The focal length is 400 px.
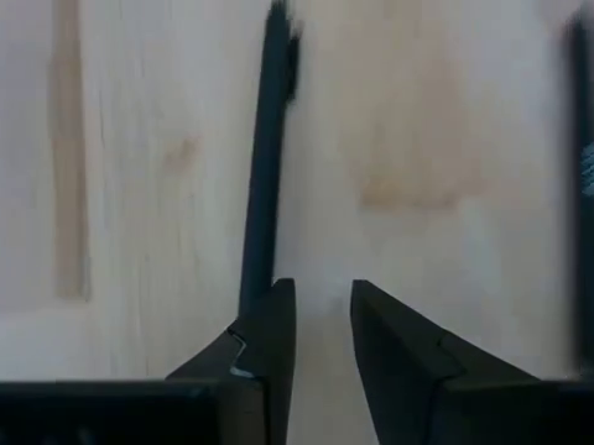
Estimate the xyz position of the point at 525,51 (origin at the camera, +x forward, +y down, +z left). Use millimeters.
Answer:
(160, -68, -90)

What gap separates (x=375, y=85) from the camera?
0.151 m

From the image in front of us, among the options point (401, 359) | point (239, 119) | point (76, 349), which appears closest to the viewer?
point (401, 359)

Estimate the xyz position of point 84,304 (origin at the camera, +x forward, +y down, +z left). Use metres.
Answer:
(0.120, 0.025, 0.065)

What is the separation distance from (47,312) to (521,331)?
14.7 cm

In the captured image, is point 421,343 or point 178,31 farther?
point 178,31

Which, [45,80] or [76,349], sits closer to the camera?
[76,349]

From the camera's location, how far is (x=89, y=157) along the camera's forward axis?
0.135 m

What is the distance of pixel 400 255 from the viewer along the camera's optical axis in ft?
0.431

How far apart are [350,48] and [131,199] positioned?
9.9 cm

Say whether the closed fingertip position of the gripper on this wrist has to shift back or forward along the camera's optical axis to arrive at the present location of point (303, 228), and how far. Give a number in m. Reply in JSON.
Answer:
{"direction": "forward", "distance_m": 0.023}

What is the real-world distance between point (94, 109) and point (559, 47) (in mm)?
181

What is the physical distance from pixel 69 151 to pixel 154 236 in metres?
0.044

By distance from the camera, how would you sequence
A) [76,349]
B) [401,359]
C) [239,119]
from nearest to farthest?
[401,359] → [76,349] → [239,119]

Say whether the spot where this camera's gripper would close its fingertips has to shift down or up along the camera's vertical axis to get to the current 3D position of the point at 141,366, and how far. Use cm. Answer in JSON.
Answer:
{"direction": "down", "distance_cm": 2.2}

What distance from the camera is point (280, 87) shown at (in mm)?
144

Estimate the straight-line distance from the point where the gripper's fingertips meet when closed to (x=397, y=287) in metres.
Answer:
0.031

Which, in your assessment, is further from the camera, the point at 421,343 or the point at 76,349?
the point at 76,349

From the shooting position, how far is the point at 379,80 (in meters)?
0.152

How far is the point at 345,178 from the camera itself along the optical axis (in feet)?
0.455

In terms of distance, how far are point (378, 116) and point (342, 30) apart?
1.59 inches

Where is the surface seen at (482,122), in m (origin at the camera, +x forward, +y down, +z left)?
(0.149, -0.037, -0.068)

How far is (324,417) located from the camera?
0.115m

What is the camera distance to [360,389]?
0.387ft

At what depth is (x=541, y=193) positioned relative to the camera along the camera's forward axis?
142 mm

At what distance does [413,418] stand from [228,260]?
0.078 metres

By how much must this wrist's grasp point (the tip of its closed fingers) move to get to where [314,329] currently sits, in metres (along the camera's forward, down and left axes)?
(0.013, 0.013, 0.002)
